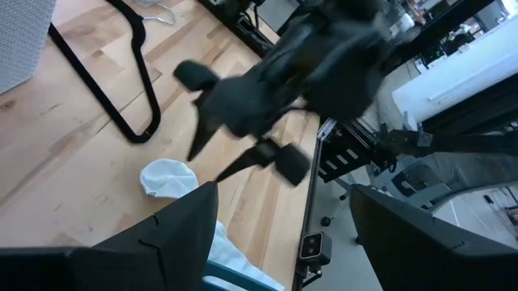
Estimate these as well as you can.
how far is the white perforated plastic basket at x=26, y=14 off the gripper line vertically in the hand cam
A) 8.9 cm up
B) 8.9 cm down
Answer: A
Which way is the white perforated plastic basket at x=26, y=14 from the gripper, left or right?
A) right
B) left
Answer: B
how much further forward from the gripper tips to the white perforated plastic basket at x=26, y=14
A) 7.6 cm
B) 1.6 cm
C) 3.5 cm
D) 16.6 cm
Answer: D
